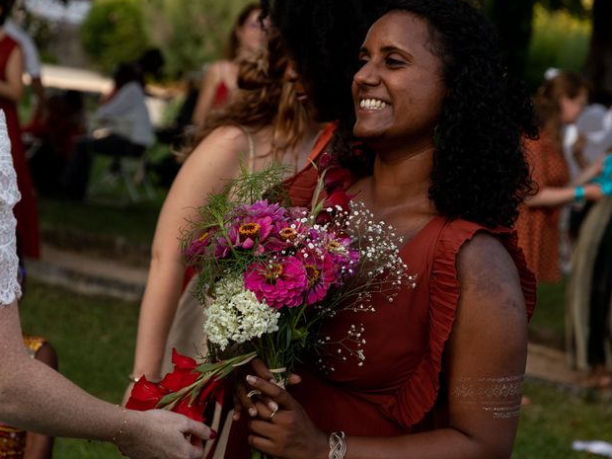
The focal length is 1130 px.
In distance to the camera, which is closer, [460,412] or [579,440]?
[460,412]

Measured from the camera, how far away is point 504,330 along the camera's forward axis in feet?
8.55

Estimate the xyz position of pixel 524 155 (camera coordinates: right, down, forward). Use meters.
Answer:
(0.56, -0.19, 2.89)

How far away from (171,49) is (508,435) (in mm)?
32211

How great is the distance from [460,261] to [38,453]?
1716 millimetres

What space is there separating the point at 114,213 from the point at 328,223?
11.9 m

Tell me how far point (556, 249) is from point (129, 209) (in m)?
8.08

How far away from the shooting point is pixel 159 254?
362cm

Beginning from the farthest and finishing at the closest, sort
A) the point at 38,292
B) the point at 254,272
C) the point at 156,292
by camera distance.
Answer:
1. the point at 38,292
2. the point at 156,292
3. the point at 254,272

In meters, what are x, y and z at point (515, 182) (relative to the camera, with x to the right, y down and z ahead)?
(0.52, -0.12, 2.80)

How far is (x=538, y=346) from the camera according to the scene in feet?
33.1

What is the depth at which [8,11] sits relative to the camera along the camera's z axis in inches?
277

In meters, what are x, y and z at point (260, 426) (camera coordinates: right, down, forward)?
(-0.11, 0.47, 2.68)

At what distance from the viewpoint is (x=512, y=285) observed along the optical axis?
265 cm

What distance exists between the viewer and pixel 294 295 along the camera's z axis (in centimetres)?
256

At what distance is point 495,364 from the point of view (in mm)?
2622

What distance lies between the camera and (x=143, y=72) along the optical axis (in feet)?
47.0

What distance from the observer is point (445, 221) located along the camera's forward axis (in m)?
2.75

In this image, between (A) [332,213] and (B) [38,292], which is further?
(B) [38,292]

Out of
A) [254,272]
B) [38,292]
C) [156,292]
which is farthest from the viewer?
[38,292]

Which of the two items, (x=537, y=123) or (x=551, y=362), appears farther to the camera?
(x=551, y=362)

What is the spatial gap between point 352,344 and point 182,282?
1057mm

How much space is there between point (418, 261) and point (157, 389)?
29.1 inches
